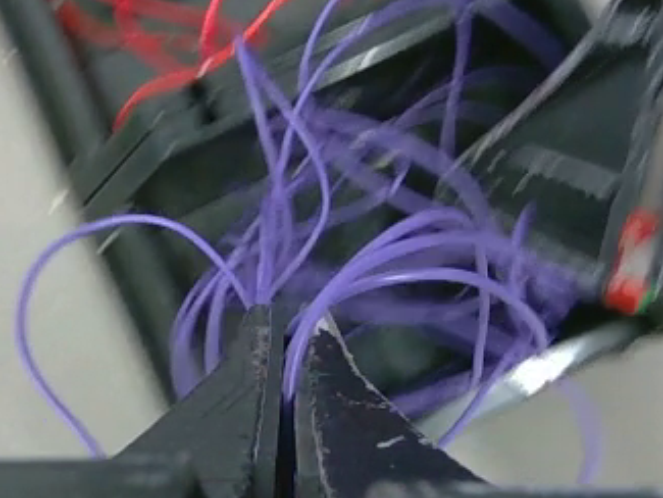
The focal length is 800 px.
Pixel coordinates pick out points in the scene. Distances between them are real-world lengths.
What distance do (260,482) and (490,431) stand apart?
24.8 centimetres

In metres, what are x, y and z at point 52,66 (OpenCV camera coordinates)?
(-0.100, -0.065, 0.277)

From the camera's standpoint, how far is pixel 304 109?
0.811 ft

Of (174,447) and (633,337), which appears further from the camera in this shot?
(633,337)

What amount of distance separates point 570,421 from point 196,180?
0.17m

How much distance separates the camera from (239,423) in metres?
0.09

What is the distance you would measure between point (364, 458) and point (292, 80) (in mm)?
179

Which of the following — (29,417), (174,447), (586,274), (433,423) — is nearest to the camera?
(174,447)

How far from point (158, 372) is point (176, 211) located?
5.6 cm

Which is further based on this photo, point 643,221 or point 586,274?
point 586,274

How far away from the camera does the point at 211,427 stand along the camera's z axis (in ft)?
0.29

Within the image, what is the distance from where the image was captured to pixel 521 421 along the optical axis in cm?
30.6

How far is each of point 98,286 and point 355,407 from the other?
0.761 ft

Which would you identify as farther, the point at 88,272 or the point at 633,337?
the point at 88,272

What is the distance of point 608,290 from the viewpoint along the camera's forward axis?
18.7 centimetres

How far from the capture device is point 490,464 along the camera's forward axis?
11.94 inches

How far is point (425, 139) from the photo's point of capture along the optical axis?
11.34 inches

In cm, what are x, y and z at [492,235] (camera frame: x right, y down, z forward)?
(4.8, -0.4, 24.0)

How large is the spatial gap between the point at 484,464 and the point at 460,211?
0.11m

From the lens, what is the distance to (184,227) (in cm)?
27.8

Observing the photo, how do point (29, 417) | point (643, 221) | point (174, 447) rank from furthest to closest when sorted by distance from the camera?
point (29, 417)
point (643, 221)
point (174, 447)

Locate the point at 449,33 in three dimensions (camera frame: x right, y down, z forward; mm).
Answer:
(37, -68, 251)

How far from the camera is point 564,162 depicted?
22.2 centimetres
